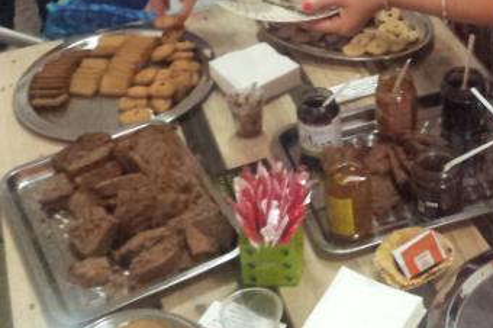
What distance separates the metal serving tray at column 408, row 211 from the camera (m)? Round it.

That's 2.01 m.

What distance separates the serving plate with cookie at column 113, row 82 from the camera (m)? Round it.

That's 2.33 m.

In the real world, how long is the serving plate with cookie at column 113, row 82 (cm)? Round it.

Roughly 32 cm at its longest.

